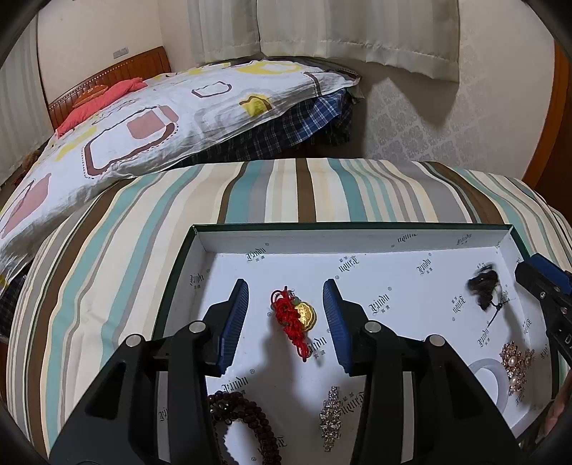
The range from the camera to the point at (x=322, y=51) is 58cm.
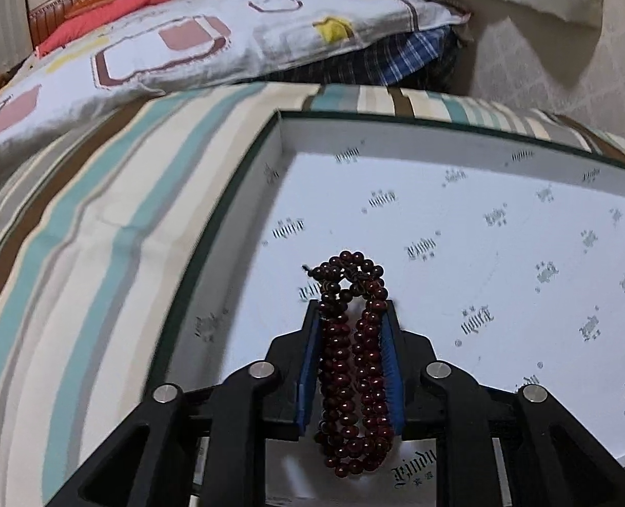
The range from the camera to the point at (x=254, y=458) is 5cm.
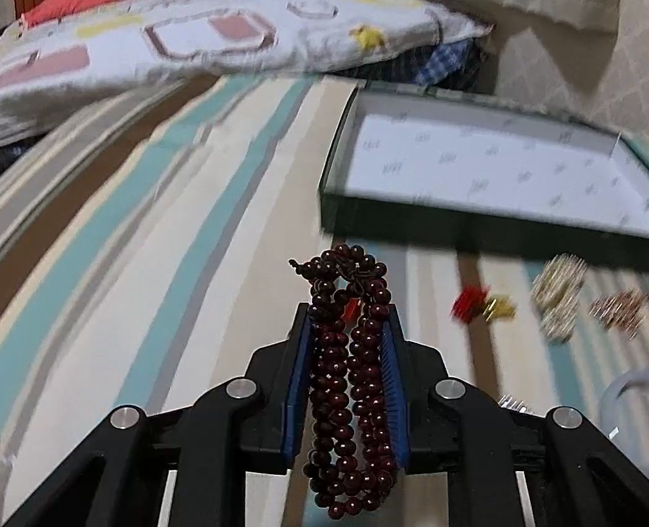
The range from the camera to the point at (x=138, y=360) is 18cm.
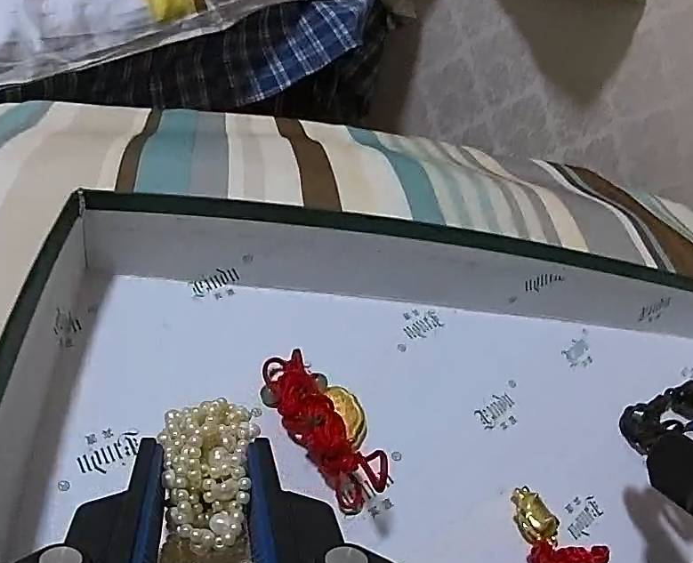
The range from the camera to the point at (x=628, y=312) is 23cm.
